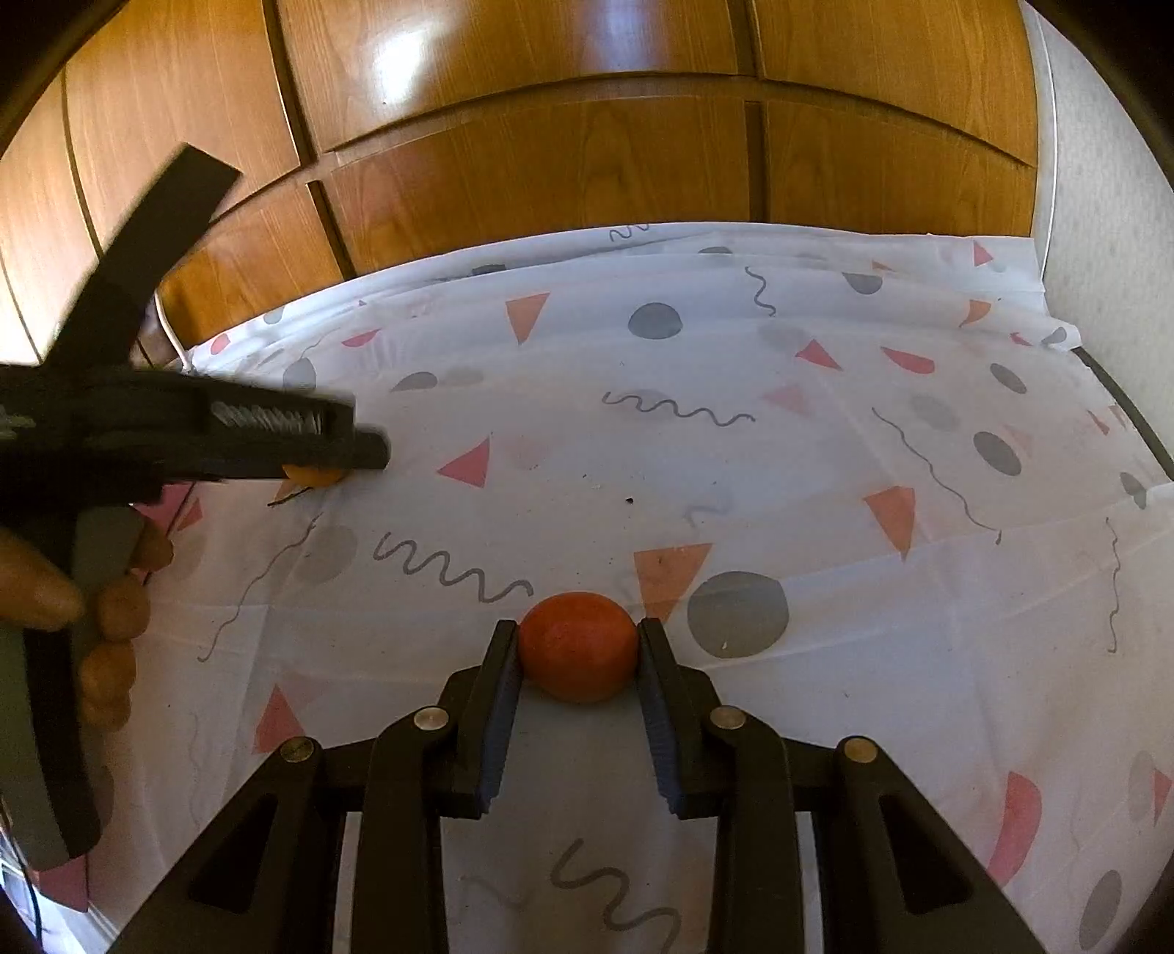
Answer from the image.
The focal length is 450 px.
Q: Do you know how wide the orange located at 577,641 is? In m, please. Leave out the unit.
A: 0.029
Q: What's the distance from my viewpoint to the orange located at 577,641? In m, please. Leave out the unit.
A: 0.104
